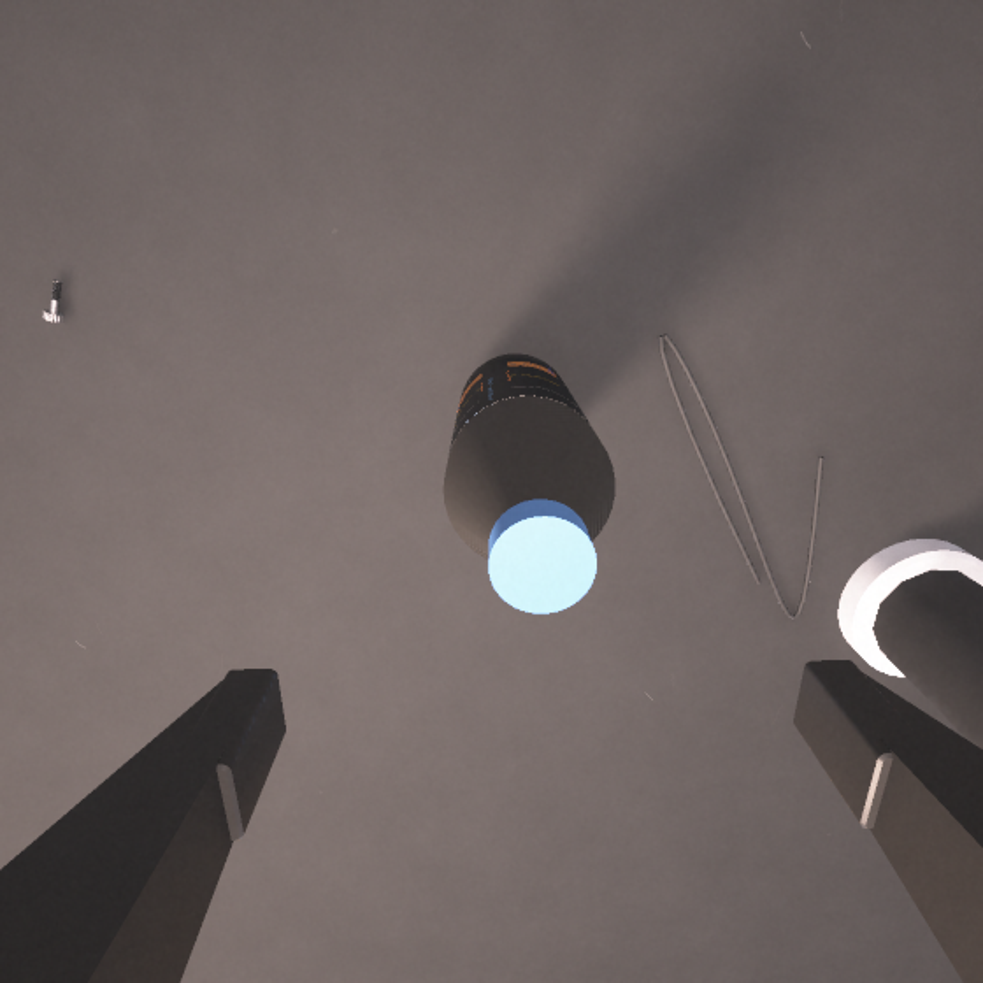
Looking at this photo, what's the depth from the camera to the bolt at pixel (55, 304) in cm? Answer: 33.3 cm
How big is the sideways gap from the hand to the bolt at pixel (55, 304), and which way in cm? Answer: left by 23.6 cm
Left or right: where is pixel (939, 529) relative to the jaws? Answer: right
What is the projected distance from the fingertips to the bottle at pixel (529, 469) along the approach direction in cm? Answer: 9.4 cm
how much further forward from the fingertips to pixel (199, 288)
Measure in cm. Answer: 26.4 cm
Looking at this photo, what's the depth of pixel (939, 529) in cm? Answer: 38.7 cm
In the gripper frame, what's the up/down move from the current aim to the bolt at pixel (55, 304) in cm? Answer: up by 4.9 cm
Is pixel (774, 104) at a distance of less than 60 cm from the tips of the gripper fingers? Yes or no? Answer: yes
